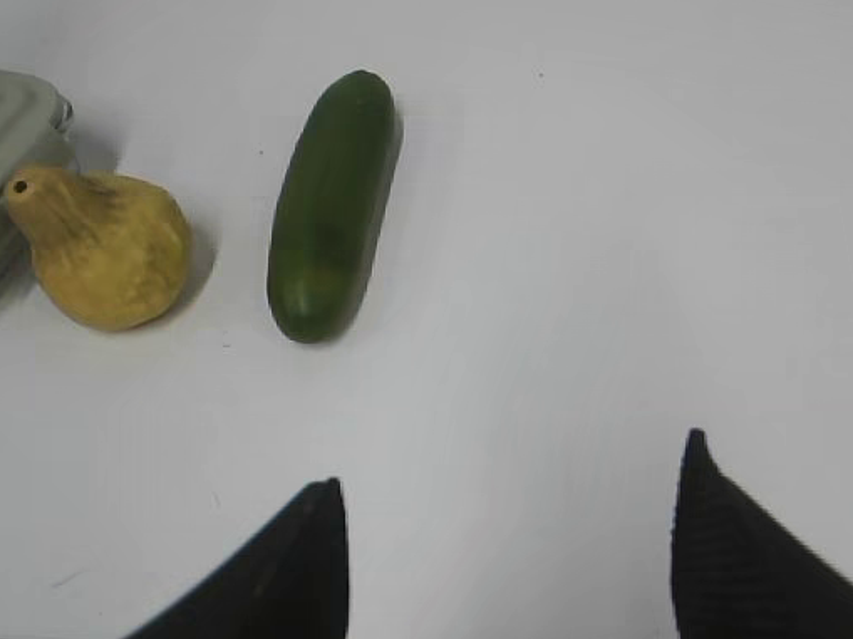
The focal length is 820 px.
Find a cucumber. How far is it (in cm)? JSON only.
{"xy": [334, 207], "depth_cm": 40.4}
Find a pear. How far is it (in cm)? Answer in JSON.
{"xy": [103, 244], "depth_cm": 36.3}
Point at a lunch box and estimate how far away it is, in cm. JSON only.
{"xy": [7, 135], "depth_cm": 39.4}
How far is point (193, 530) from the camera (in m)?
0.349
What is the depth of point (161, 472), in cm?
36.4
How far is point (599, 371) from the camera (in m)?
0.395
